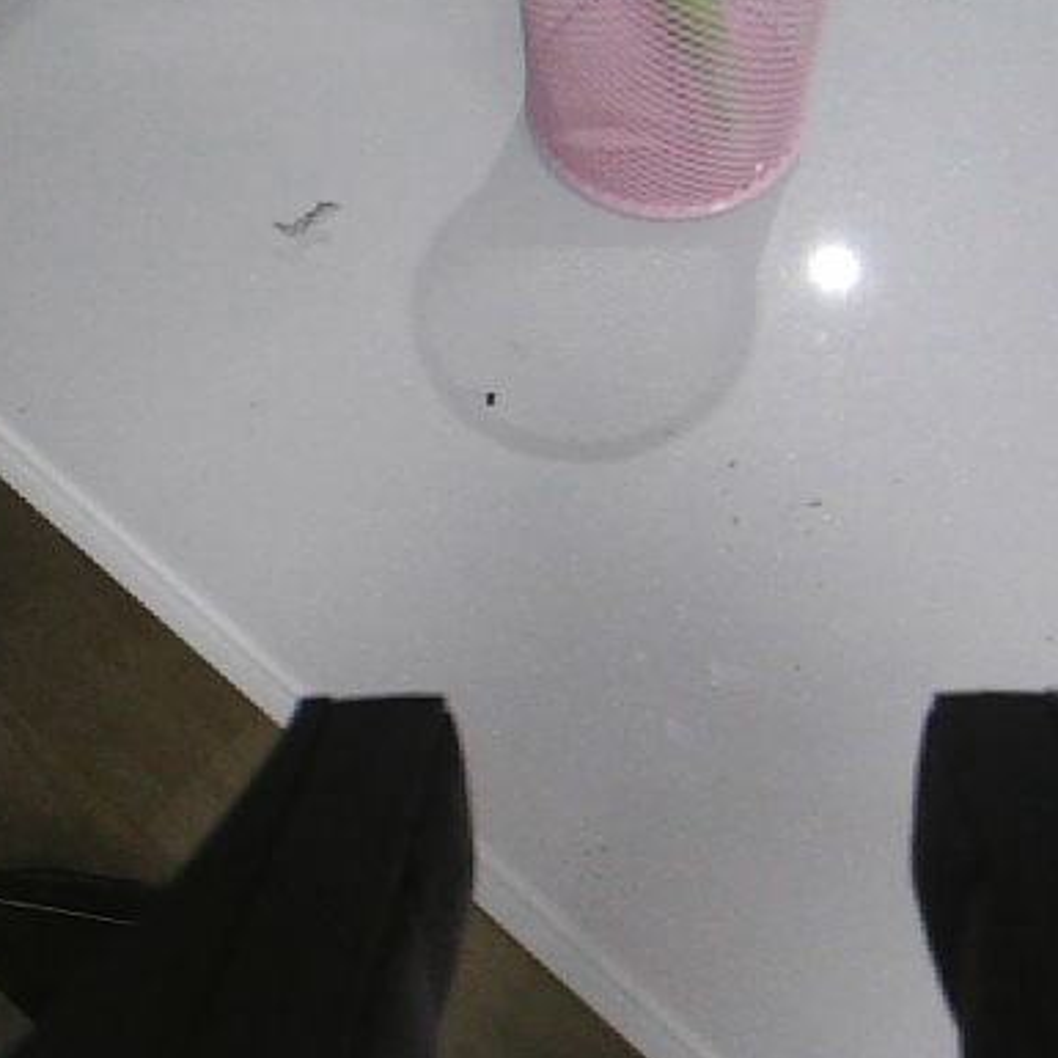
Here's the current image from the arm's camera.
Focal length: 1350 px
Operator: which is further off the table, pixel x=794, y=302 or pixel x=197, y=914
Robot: Pixel x=197, y=914
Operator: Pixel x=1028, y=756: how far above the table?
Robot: 0.216 metres
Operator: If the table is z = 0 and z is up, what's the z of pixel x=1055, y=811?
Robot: 0.220 metres
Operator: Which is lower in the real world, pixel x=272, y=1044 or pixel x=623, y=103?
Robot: Pixel x=623, y=103
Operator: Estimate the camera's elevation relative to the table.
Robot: 0.317 metres
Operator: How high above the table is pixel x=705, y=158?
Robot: 0.026 metres
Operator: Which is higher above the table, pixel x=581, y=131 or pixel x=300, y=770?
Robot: Pixel x=300, y=770
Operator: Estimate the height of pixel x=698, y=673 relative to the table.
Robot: 0.000 metres
